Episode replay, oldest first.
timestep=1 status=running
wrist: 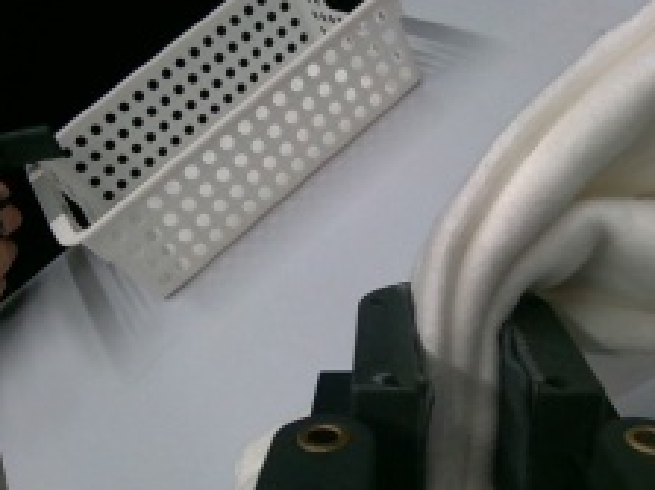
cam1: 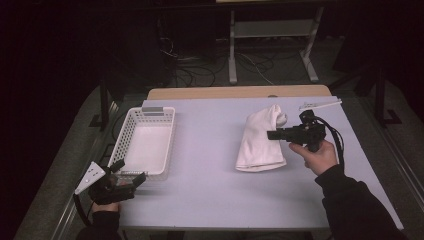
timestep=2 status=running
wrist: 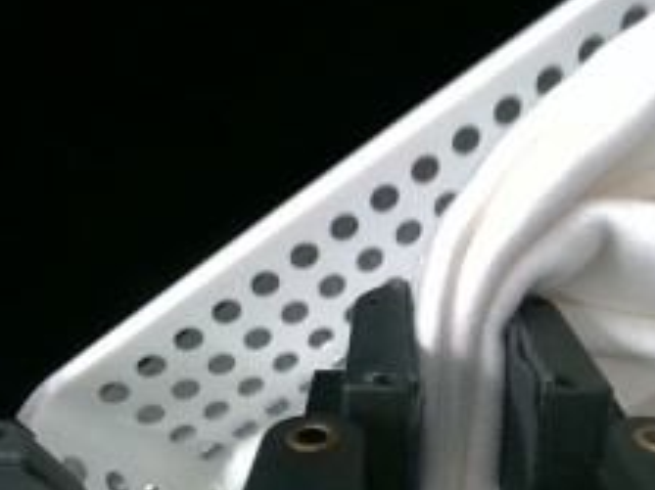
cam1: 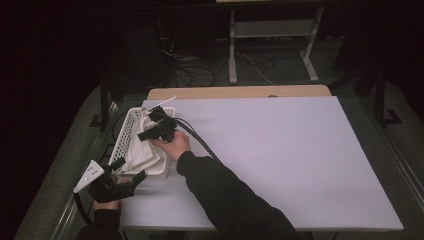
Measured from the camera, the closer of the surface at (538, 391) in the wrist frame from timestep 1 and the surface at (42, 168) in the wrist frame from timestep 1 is the surface at (538, 391) in the wrist frame from timestep 1.
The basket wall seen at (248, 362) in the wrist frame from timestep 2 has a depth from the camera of 20.2 centimeters.
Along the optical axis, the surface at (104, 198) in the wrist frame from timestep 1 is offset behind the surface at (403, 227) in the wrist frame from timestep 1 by 17.9 centimeters.
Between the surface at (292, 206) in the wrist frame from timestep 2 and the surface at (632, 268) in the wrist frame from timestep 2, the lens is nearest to the surface at (632, 268) in the wrist frame from timestep 2.
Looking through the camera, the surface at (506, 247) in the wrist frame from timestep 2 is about 8.7 centimeters away.
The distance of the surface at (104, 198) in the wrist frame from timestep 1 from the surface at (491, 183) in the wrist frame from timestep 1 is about 49.5 centimeters.
